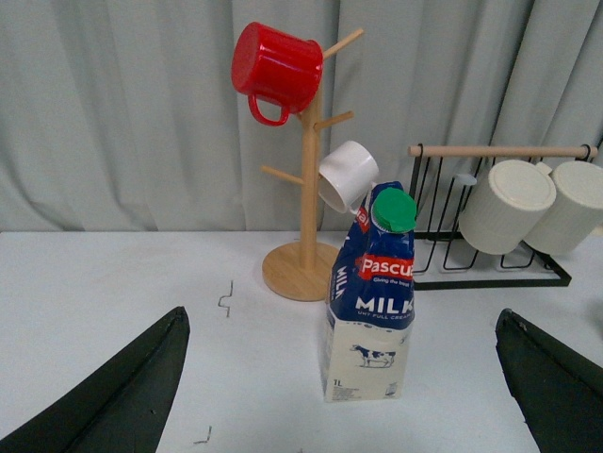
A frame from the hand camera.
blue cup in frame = N
measured depth of the surface at [574, 343] = 429 mm
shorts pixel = can't see any shorts
range the surface at [64, 14] to the milk at pixel [369, 302] = 468 mm
